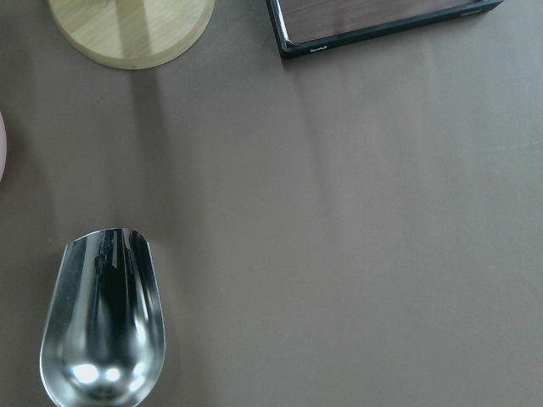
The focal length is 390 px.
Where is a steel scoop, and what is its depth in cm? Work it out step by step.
Pixel: (103, 343)
Edges: (47, 317), (162, 317)
Size in the image = 162 - 47 = 115 px
Actual size ≈ 9.1 cm
Depth = focal length × actual size / size in the image = 390 × 9.1 / 115 = 30.9 cm
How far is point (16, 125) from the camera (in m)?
0.35
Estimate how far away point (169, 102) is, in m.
0.36
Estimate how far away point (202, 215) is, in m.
0.35
